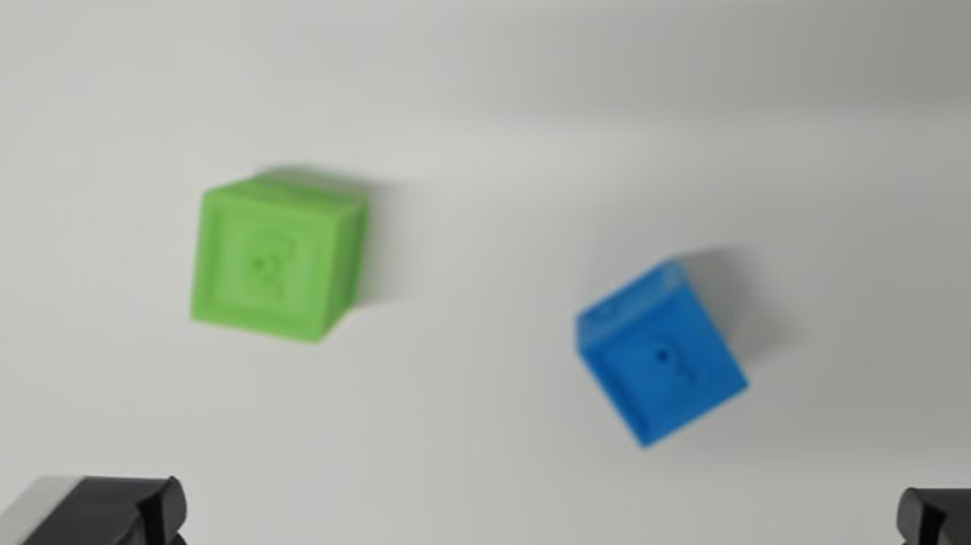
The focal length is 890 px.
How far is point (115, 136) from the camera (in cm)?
41.0
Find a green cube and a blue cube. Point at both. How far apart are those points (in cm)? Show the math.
Green cube: pixel (277, 242), depth ≈ 36.8 cm
Blue cube: pixel (649, 343), depth ≈ 37.1 cm
Offset across the image ≈ 15.9 cm
Depth offset = 37.1 − 36.8 = 0.3 cm
Distance = √(offset across the image² + depth offset²) = √(15.9² + 0.3²) = 15.9 cm
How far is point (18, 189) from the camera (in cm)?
41.6
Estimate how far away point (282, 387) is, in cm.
43.3
